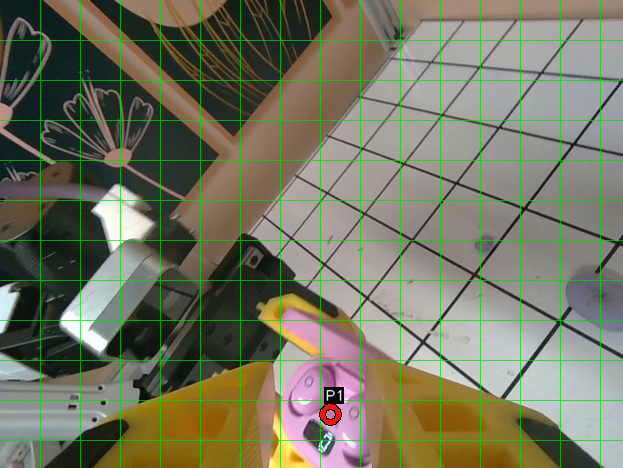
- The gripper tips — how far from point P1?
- The separation between the fingertips and point P1 measures 71 millimetres.
